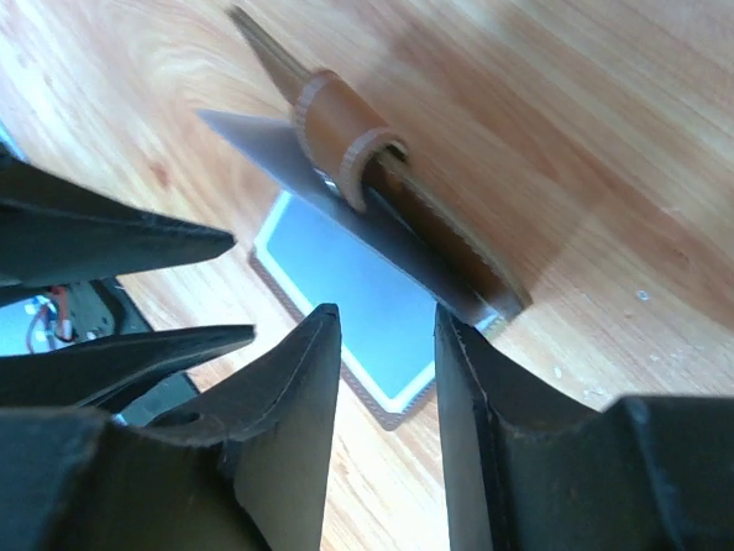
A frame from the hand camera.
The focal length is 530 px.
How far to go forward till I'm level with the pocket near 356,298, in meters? 0.046 meters
